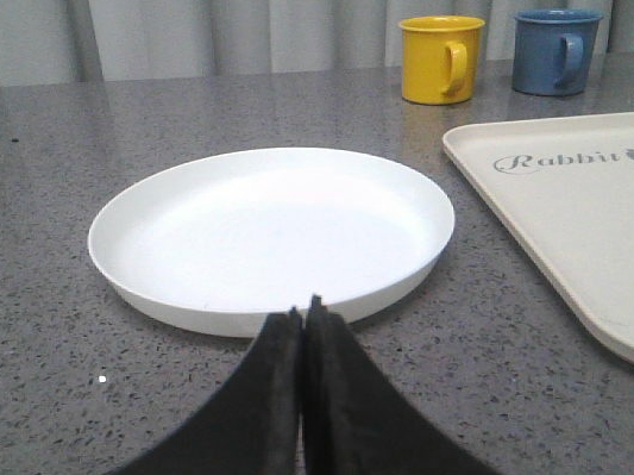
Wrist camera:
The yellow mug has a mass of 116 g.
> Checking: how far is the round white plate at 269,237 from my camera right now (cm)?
approximately 32.3 centimeters
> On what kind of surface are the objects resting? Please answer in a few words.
A dark grey speckled countertop
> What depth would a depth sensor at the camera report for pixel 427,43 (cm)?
approximately 52.8 centimeters
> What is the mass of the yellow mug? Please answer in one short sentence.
The yellow mug has a mass of 116 g.
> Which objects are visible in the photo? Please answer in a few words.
White dish, cream tray, yellow mug, blue mug, gripper
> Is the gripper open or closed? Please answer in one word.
Closed
